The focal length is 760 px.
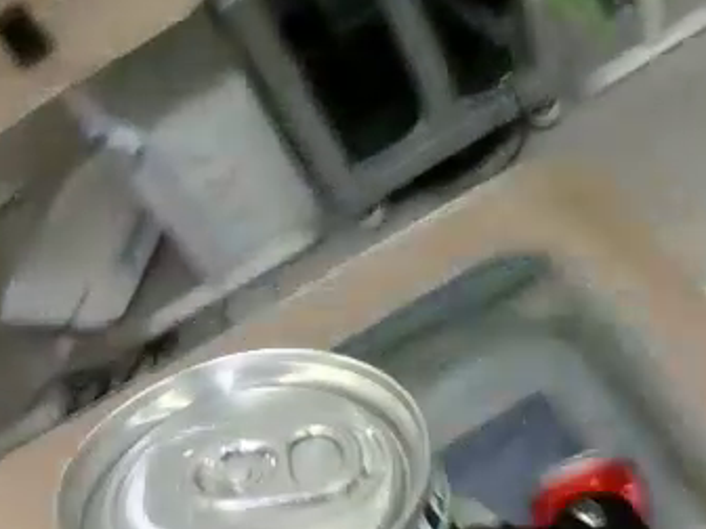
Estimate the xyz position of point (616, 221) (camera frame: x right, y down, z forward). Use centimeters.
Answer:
(16.2, -2.6, 44.8)

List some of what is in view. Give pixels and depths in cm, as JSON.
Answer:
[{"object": "dark can", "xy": [253, 517], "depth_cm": 10.6}]

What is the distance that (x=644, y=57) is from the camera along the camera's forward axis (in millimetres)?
1777

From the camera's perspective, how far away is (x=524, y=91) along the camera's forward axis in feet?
5.426

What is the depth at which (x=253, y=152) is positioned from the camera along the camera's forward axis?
1499mm

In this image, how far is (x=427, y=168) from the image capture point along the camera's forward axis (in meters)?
1.640

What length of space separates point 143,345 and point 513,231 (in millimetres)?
1312

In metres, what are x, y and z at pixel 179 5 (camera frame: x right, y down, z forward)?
(-0.270, -0.419, 1.154)

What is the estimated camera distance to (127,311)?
5.576ft

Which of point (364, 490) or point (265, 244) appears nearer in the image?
point (364, 490)

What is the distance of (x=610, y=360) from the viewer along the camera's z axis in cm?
34.4

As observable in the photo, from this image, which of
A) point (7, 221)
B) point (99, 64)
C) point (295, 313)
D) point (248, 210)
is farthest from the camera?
point (7, 221)

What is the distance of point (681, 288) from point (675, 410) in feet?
0.436

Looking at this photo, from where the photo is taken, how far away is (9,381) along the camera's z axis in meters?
1.696

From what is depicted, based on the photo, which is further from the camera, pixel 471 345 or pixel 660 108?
pixel 660 108

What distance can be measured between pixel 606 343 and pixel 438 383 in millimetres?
97

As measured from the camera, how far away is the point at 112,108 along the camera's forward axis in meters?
1.304

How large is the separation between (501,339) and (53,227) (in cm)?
177.8
